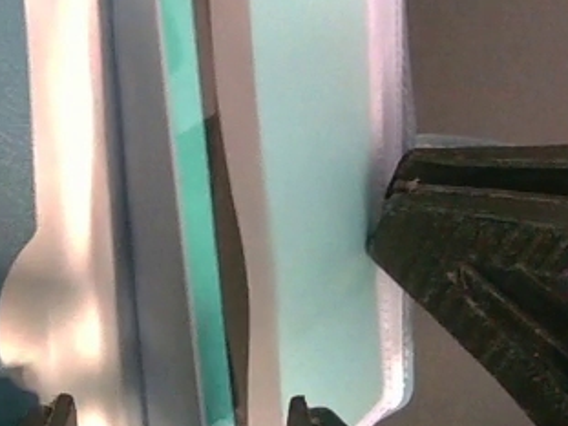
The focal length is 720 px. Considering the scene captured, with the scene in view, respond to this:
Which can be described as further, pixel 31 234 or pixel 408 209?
pixel 408 209

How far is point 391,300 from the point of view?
146 mm

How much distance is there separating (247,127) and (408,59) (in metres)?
0.073

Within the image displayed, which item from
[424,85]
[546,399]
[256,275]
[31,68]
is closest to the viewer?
[31,68]

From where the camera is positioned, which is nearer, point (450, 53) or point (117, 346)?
point (117, 346)

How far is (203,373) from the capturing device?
0.103 m

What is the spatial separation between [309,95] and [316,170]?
1.3 centimetres

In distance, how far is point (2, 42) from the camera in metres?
0.085

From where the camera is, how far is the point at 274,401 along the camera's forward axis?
0.379ft

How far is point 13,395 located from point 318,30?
7.1 cm

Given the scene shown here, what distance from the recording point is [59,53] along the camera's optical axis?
91 mm

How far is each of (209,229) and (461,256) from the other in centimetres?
4.8

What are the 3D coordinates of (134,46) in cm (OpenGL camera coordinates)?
(-2.0, 2.2, -9.4)

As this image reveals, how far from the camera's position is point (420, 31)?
17.0 centimetres

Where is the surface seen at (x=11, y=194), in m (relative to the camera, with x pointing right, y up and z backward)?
(-0.035, 0.002, -0.088)

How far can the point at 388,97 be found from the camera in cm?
13.8

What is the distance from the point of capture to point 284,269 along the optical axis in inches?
4.52

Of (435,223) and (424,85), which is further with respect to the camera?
(424,85)

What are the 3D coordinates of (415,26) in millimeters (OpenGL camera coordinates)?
(29, 42, -168)

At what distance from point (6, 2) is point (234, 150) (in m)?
0.037

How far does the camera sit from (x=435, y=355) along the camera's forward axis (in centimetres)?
19.2

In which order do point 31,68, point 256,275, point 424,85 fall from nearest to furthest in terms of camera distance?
point 31,68 → point 256,275 → point 424,85

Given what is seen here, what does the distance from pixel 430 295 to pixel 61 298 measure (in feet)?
0.222
